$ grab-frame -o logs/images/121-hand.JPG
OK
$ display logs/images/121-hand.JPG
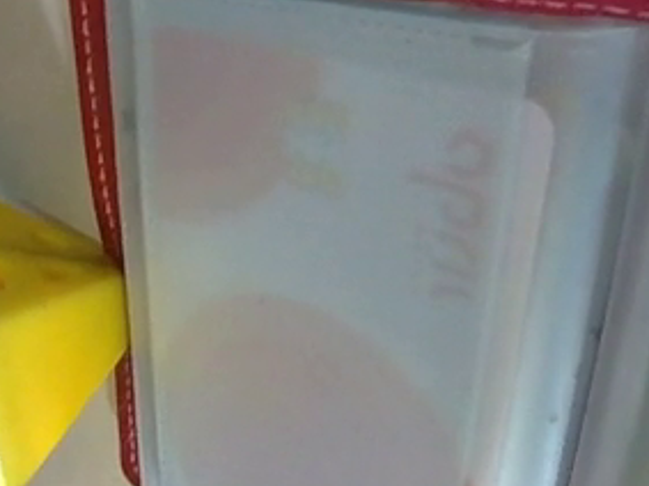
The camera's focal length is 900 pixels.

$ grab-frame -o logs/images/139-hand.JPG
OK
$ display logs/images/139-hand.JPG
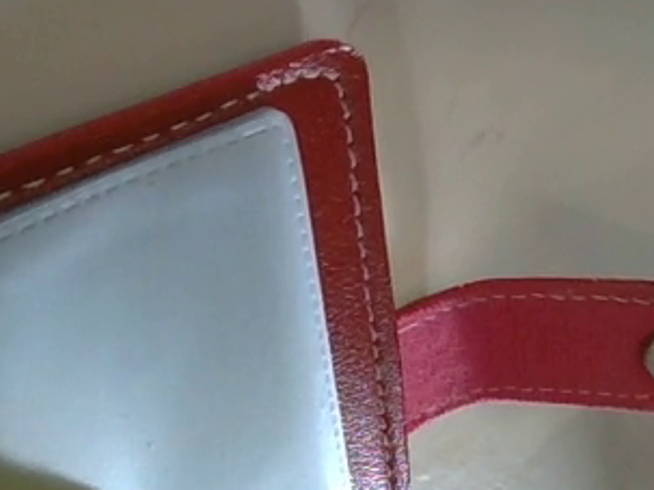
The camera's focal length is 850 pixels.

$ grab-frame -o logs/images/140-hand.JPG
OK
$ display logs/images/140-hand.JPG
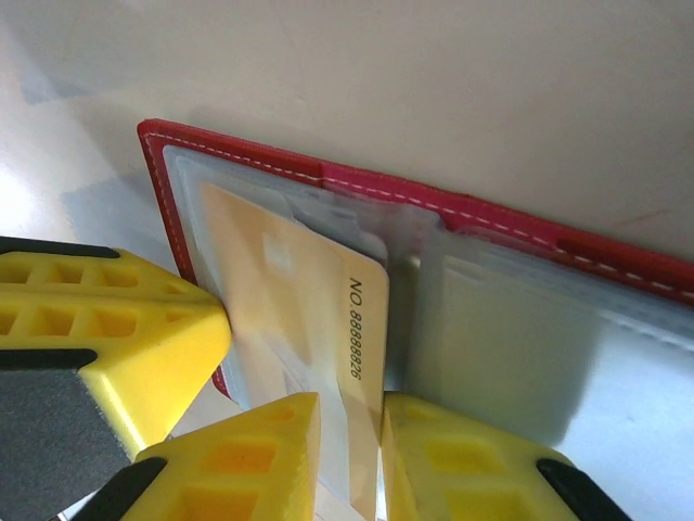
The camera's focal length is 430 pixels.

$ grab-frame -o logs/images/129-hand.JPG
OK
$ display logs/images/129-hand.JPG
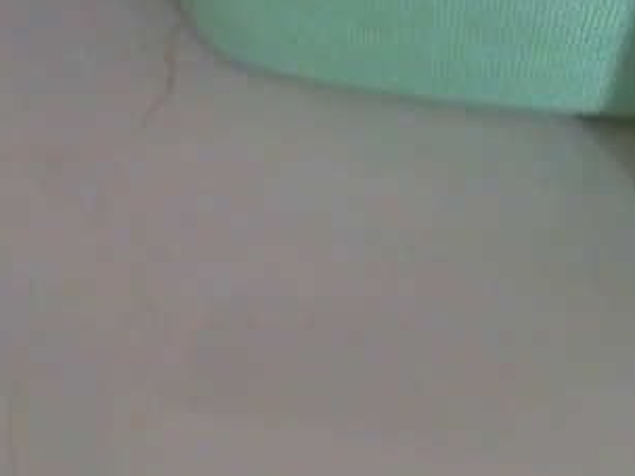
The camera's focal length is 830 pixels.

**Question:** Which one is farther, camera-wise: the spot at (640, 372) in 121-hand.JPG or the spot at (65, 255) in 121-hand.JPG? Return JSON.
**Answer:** {"result": "spot at (65, 255) in 121-hand.JPG"}

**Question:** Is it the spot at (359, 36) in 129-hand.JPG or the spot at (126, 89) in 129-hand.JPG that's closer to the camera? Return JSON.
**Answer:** {"result": "spot at (359, 36) in 129-hand.JPG"}

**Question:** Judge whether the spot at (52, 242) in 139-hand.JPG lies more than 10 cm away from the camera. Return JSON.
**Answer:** {"result": false}

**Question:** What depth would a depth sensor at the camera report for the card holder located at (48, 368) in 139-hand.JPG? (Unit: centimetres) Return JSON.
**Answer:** {"result_cm": 7.9}

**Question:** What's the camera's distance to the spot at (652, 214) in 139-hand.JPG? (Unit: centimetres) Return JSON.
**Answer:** {"result_cm": 16.2}

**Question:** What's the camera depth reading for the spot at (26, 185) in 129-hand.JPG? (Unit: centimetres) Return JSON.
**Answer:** {"result_cm": 21.0}

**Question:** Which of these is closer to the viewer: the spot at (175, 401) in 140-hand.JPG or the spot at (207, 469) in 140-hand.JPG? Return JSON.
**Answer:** {"result": "spot at (207, 469) in 140-hand.JPG"}

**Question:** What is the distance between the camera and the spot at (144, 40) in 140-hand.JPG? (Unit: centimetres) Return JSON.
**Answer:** {"result_cm": 10.3}

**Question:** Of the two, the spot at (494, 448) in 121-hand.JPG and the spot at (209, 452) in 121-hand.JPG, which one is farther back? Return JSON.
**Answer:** {"result": "spot at (209, 452) in 121-hand.JPG"}

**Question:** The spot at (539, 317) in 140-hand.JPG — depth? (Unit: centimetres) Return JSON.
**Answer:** {"result_cm": 6.4}

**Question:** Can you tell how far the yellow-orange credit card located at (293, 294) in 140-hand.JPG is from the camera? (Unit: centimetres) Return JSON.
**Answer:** {"result_cm": 9.3}

